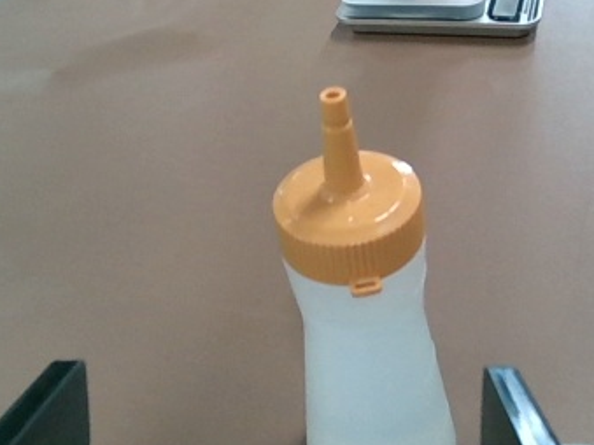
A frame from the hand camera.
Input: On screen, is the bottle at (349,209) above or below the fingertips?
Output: above
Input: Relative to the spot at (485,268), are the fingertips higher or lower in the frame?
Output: lower
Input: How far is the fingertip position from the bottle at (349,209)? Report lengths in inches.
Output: 2.9 inches
